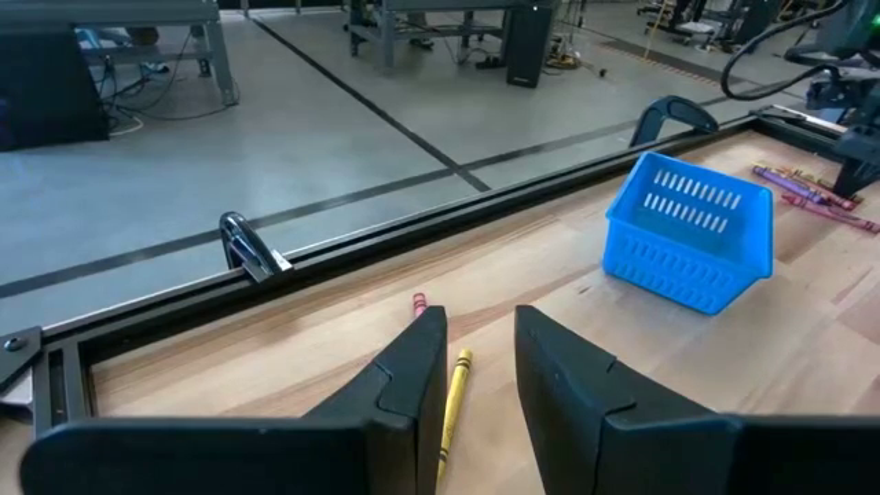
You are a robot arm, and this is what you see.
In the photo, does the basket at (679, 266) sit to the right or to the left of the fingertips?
Right.

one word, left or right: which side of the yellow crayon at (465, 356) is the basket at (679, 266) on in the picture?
Right.

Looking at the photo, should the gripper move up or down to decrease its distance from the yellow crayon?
Down.

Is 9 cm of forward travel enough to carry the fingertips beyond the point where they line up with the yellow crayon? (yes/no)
No.

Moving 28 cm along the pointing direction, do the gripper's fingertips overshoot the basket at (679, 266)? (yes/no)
Yes.

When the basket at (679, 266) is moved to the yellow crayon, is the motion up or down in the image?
Down.

